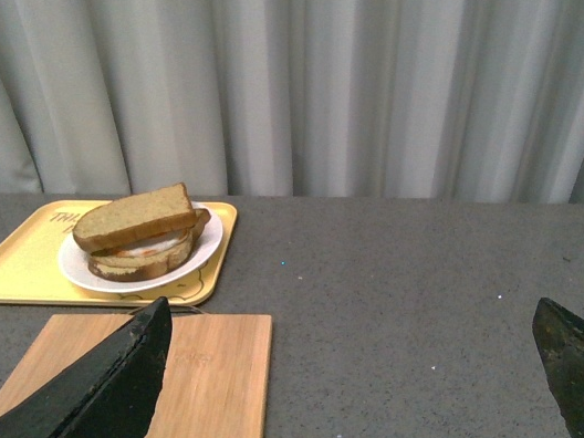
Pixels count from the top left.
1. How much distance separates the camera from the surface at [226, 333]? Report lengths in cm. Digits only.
45.9
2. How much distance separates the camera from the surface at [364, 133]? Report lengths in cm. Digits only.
70.2
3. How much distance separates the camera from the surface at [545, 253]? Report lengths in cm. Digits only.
58.9
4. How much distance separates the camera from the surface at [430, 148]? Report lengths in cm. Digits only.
68.6
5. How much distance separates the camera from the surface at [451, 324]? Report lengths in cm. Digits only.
48.1
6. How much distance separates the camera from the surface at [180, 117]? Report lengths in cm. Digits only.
66.6
